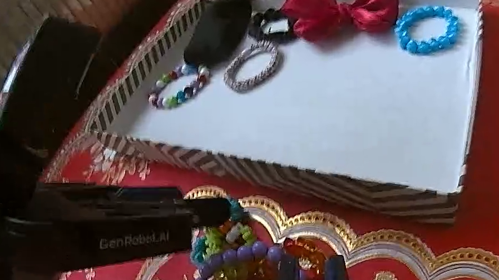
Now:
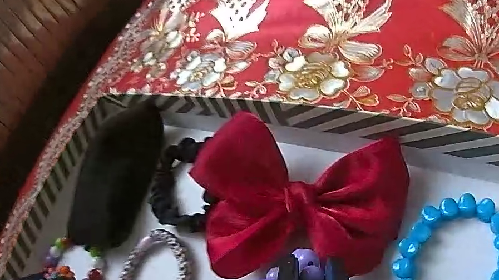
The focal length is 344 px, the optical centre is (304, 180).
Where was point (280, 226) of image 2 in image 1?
[334, 19]
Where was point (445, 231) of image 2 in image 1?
[420, 20]
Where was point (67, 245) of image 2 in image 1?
[171, 78]
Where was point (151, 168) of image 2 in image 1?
[245, 26]
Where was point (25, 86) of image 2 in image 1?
[106, 22]
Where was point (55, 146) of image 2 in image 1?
[144, 48]
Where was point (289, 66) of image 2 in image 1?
out of view
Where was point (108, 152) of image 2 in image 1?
[219, 13]
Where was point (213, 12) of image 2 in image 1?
out of view
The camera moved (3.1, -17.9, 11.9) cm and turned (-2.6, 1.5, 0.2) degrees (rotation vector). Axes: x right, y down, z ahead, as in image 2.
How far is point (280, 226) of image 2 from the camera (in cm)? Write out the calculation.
Same point in image 1: (334, 19)
Lens distortion: too large to triangulate
Depth ≈ 15.4 cm
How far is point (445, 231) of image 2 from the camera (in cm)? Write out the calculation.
Same point in image 1: (420, 20)
Lens distortion: too large to triangulate
Depth ≈ 14.8 cm
